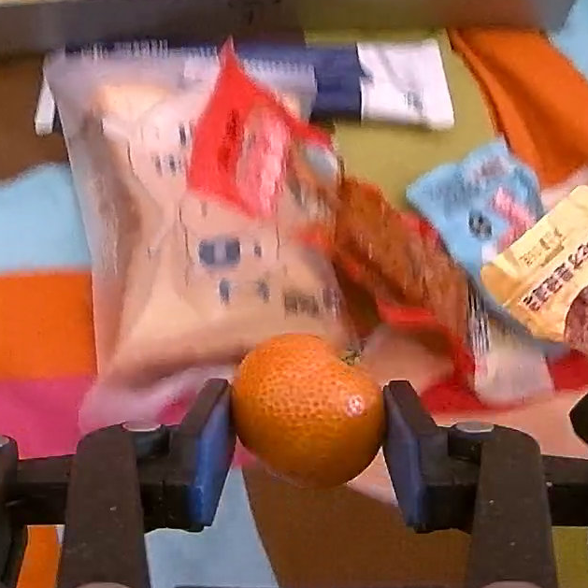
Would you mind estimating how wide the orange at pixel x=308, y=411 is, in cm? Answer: Around 3.5 cm
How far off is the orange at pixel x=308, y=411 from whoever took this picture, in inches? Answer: Around 5.5 in
